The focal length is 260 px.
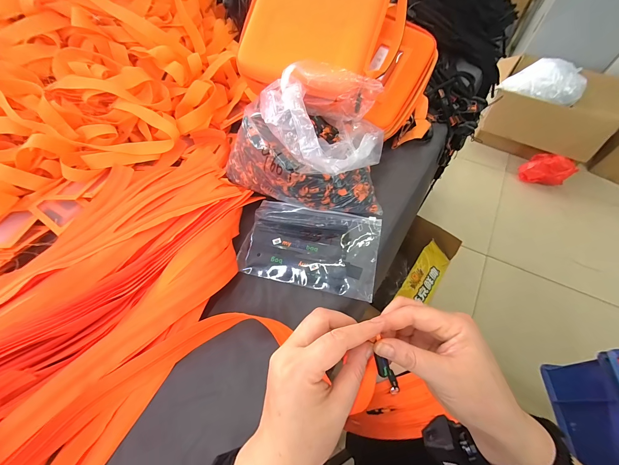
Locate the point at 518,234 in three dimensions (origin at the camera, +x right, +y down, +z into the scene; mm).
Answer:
(1062, 10, 1340)

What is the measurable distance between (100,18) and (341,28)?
17.58 inches

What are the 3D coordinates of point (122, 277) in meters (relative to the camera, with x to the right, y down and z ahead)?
(-0.238, 0.057, 0.337)

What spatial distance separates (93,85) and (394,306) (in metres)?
0.59

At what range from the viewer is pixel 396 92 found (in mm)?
426

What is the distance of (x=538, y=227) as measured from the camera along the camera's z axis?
132.1 cm

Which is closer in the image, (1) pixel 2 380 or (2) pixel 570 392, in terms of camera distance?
(1) pixel 2 380

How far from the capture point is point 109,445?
27.5 cm

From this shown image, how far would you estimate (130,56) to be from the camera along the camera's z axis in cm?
50.5

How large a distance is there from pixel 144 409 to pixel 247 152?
0.33 metres

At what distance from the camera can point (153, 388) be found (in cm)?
30.1

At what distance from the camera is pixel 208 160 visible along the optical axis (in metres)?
0.47

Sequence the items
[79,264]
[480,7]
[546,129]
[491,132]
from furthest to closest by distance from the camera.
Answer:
1. [491,132]
2. [546,129]
3. [480,7]
4. [79,264]

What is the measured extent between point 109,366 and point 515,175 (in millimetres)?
1961

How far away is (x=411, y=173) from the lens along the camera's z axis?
0.47 m

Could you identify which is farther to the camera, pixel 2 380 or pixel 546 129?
pixel 546 129

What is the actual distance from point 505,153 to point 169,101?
181.1cm

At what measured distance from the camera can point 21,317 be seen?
0.30 m

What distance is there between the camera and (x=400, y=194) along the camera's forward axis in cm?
44.7

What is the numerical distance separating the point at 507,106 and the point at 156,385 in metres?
1.91

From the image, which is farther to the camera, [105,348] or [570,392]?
[570,392]

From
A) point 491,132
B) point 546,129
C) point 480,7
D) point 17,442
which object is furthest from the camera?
point 491,132

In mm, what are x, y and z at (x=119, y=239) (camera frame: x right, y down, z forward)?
(-260, 10, 362)
